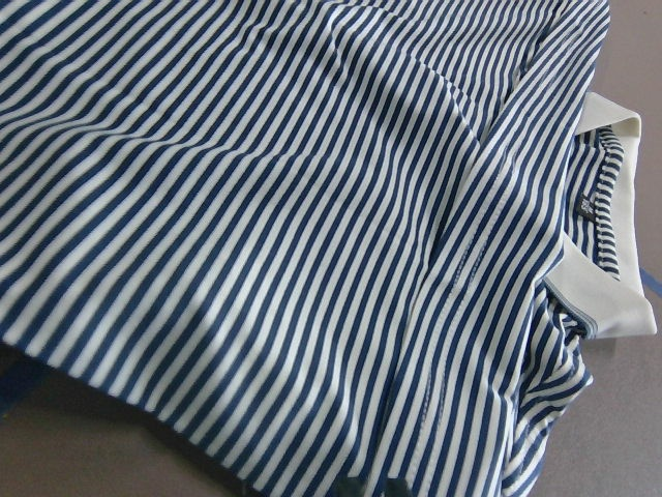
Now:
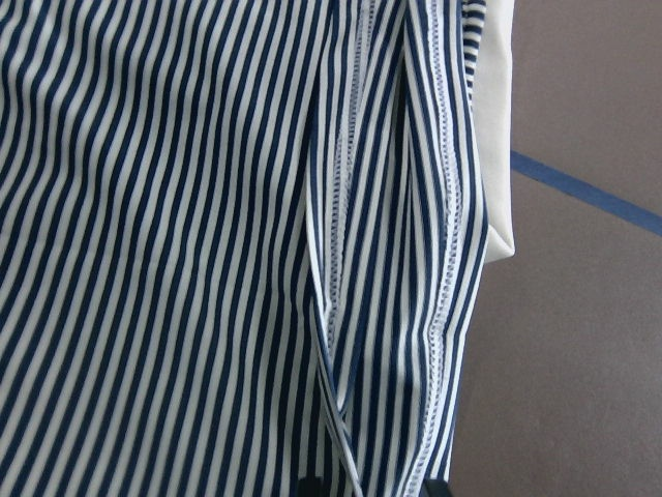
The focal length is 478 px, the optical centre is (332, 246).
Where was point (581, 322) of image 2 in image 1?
out of view
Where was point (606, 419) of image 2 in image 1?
out of view
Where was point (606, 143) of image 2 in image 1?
out of view
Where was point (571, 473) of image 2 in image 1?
out of view
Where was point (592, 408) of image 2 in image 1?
out of view
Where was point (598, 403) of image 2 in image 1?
out of view
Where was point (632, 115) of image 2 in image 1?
out of view
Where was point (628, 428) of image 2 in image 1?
out of view
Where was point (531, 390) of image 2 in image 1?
out of view
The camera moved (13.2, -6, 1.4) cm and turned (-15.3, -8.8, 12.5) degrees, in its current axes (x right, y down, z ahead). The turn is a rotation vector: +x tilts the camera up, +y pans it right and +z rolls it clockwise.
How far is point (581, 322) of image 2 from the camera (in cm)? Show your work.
Same point in image 1: out of view, so can't triangulate
Depth ~ 22.0 cm
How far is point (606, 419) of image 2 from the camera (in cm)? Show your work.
Same point in image 1: out of view, so can't triangulate
Depth ~ 21.1 cm
